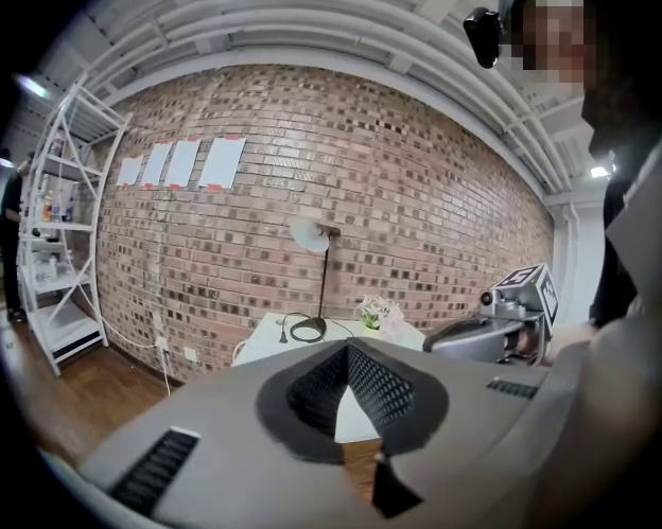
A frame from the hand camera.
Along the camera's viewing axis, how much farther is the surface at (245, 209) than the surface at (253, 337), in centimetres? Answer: 19.6 centimetres.
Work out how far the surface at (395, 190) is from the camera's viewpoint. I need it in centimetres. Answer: 79.8 centimetres.
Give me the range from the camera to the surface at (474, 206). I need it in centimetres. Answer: 87.9 centimetres.
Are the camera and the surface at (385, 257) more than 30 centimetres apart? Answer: Yes.
